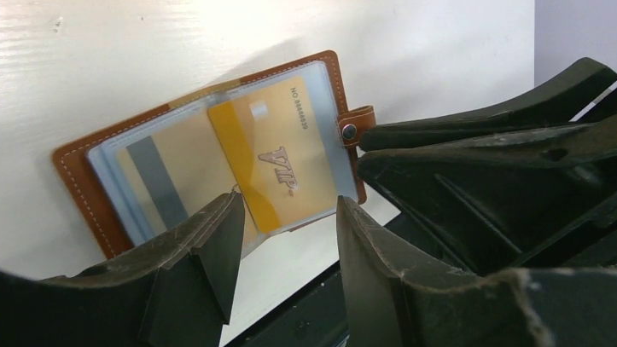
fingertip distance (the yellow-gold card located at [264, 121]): 7 cm.
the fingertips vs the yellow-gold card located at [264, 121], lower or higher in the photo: Lower.
